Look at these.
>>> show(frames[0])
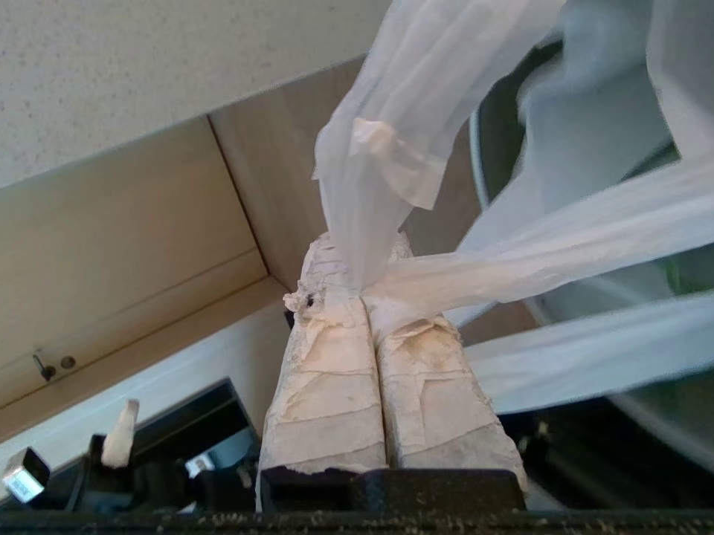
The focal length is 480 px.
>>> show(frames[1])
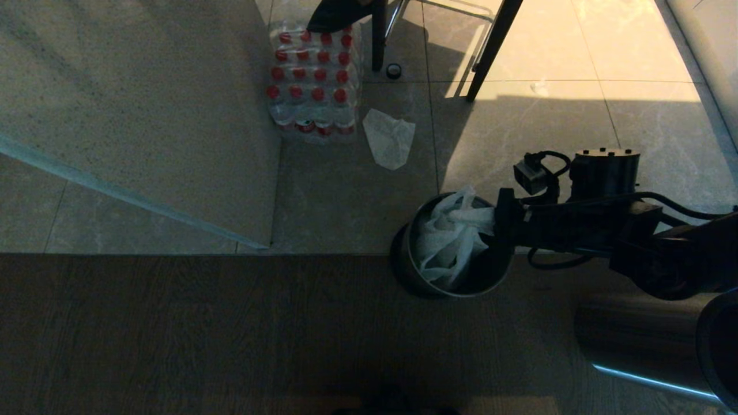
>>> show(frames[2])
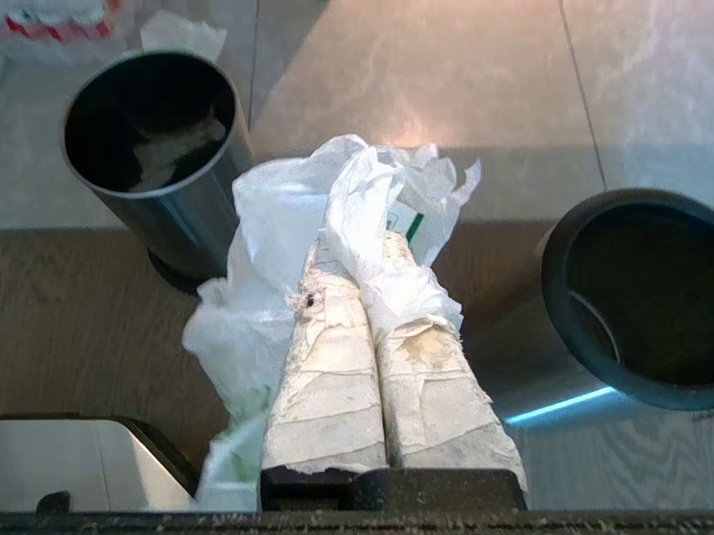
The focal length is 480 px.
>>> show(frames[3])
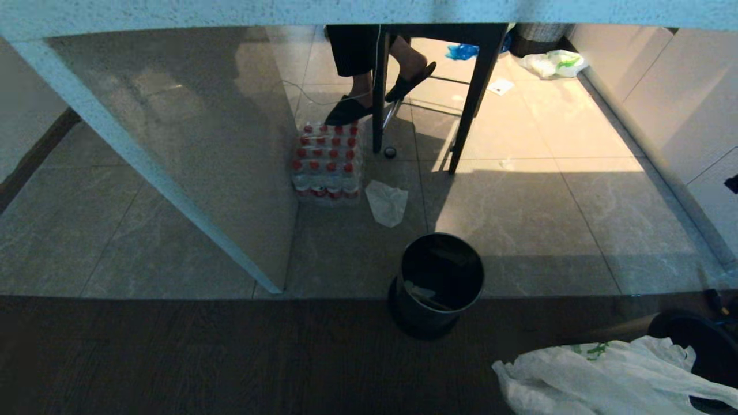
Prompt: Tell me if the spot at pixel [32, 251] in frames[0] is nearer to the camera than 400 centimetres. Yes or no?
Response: yes

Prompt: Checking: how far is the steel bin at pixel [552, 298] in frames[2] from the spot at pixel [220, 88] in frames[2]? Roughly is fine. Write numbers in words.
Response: forty-three centimetres

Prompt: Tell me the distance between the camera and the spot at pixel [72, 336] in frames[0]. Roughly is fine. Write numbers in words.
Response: one hundred ninety-nine centimetres

